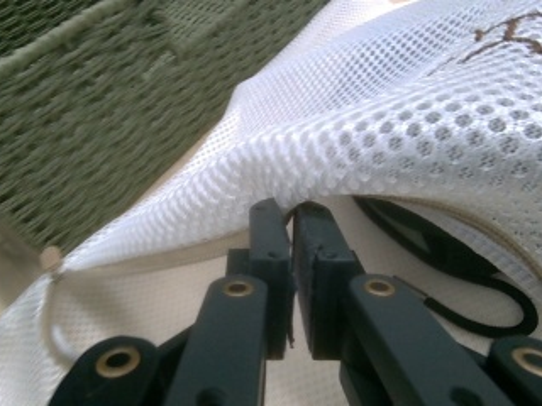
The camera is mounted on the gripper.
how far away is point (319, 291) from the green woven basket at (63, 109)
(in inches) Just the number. 7.3
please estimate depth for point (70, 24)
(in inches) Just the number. 7.3
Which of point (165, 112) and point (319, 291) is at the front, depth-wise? point (319, 291)
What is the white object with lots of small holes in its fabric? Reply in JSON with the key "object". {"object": "mesh bag"}
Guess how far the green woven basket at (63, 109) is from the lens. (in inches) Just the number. 7.7
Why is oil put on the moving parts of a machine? Oil reduces friction so the parts move smoothly and wear down more slowly.
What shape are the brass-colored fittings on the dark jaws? Round, like rings
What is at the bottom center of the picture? It is a dark robot gripper with two jaws.
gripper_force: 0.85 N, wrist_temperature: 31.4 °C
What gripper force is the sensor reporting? The gripper force is 0.85 N.
